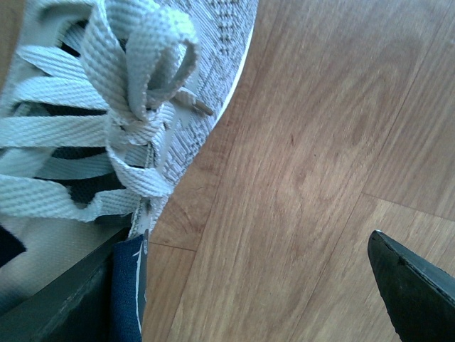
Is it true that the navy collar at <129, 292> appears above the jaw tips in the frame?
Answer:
no
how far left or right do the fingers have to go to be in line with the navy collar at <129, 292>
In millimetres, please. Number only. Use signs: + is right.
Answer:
-34
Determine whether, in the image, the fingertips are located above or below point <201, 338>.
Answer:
above
